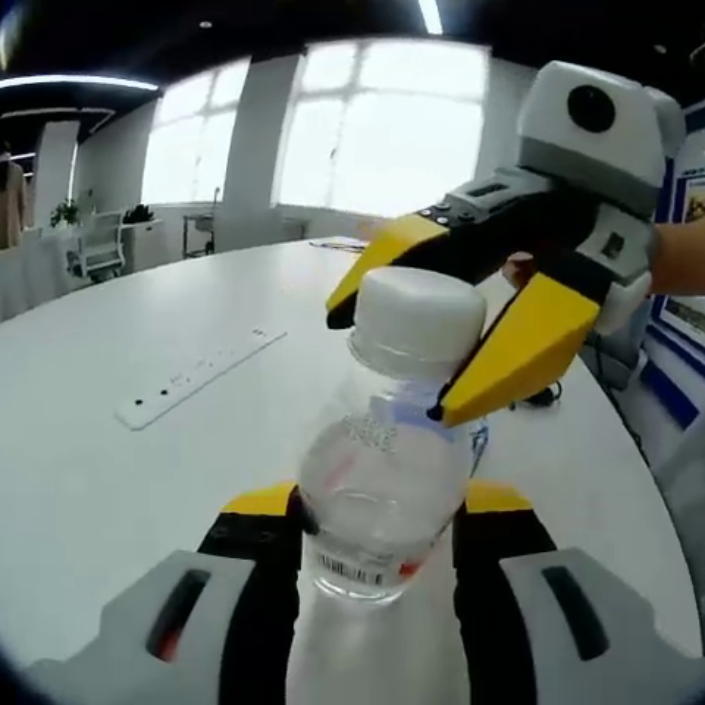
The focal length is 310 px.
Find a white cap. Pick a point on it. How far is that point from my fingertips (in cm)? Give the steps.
Where the fingertips would meet: at (371, 468), depth ≈ 12.4 cm
White cap: at (413, 313), depth ≈ 6.8 cm
Forward = object depth - fingertip depth = 6.8 - 12.4 = -5.6 cm
Right of the fingertips ≈ 1.1 cm
Down from the fingertips ≈ -5.8 cm
Distance = √(forward² + right² + down²) = √((-5.6)² + 1.1² + (-5.8)²) = 8.1 cm
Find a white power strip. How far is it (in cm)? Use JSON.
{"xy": [200, 378], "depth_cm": 32.2}
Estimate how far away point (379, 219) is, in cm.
241.6
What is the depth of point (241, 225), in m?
1.473
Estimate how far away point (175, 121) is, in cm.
248.6
